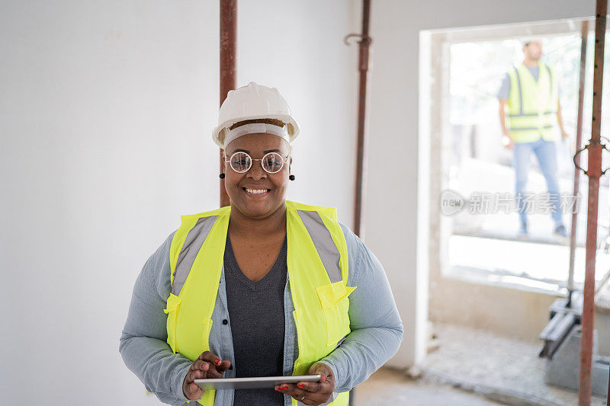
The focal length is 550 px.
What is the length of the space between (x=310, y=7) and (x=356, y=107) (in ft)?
2.44

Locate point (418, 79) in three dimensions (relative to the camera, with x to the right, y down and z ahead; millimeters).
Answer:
(677, -738, 3301)

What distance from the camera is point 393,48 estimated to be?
11.0 feet

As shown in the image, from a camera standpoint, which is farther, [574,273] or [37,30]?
[574,273]

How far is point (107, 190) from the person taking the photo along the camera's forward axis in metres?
1.92

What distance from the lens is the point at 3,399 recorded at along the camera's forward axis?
1647 mm

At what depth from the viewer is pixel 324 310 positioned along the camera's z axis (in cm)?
144

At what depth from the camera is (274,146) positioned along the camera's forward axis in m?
1.47

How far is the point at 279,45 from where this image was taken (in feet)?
9.15

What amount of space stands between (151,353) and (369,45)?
1.81 m

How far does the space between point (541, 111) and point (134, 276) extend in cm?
320

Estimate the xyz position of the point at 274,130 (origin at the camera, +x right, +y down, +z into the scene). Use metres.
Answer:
(-0.08, -0.20, 1.49)

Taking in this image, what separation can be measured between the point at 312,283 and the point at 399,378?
7.52 ft

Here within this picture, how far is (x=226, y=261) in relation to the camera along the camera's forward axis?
4.81 feet

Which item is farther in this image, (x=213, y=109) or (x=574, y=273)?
(x=574, y=273)

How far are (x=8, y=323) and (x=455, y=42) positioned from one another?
11.4ft

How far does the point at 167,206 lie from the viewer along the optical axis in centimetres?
220

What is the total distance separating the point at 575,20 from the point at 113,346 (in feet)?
9.72

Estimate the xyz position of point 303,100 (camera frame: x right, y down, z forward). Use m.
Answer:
(-0.01, -0.56, 3.02)

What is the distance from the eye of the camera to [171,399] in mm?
1467

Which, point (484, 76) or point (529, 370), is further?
point (484, 76)

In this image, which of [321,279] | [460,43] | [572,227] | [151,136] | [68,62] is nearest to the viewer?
[321,279]

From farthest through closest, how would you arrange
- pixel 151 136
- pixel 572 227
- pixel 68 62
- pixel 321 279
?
pixel 572 227 > pixel 151 136 > pixel 68 62 > pixel 321 279
